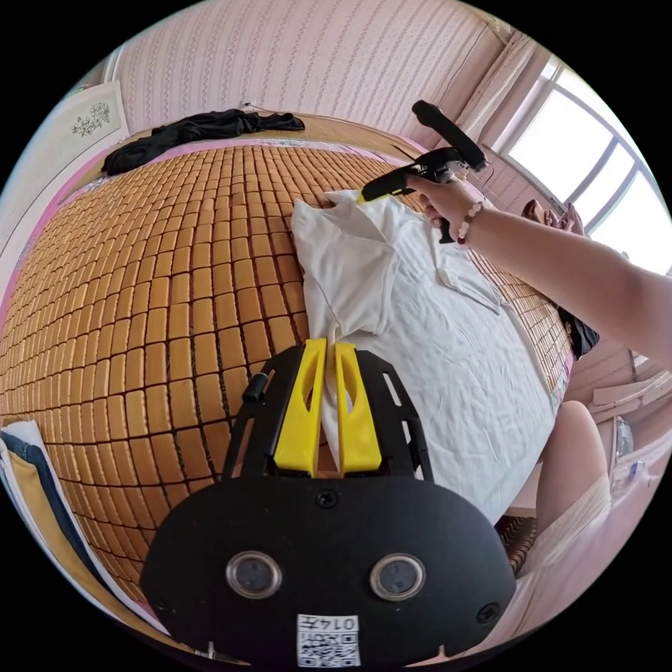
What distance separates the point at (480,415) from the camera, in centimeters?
Around 19.7 cm.

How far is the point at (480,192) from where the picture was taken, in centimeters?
Around 92.9 cm.

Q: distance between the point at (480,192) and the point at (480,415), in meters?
Around 1.489 m.

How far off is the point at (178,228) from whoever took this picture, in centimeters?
Around 19.3 cm.

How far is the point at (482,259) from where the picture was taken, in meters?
Around 0.397 m.

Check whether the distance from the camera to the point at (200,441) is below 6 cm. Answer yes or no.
No.

